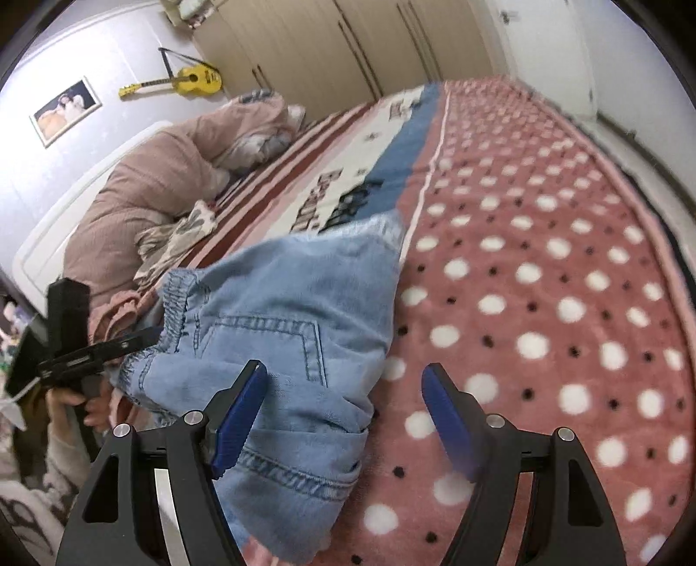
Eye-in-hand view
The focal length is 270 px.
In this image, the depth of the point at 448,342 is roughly 0.160 metres.
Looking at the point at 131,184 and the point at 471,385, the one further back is the point at 131,184.
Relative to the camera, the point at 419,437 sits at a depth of 0.131 metres.
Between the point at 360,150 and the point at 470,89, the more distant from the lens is the point at 470,89.
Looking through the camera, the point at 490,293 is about 0.167 metres away.
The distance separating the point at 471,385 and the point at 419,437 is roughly 0.042 metres.
